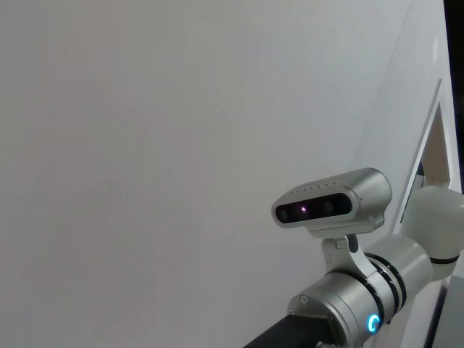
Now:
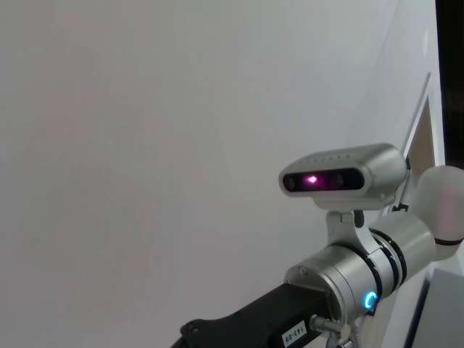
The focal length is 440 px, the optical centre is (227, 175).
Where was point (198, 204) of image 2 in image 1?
[212, 213]
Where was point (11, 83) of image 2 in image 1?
[37, 103]
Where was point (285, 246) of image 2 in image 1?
[299, 253]
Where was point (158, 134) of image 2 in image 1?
[173, 147]
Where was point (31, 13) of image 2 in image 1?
[55, 38]
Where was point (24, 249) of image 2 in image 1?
[49, 258]
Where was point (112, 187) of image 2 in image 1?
[131, 198]
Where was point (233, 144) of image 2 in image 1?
[246, 154]
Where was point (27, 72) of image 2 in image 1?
[52, 93]
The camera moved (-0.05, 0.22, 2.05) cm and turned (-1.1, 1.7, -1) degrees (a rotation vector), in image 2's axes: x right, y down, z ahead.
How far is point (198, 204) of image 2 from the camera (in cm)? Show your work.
Same point in image 1: (212, 213)
Lens distortion: small
Without the rotation = (212, 213) rotated by (1.1, -1.7, 1) degrees = (198, 204)
Parallax in x = 198 - 198 = 0 px, too small to triangulate
Depth by eye ≈ 63.3 cm
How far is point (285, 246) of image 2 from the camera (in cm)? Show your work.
Same point in image 1: (299, 253)
Lens distortion: small
Without the rotation = (299, 253) rotated by (1.1, -1.7, 1) degrees = (284, 245)
Parallax in x = 284 - 285 = -1 px, too small to triangulate
Depth by eye ≈ 88.6 cm
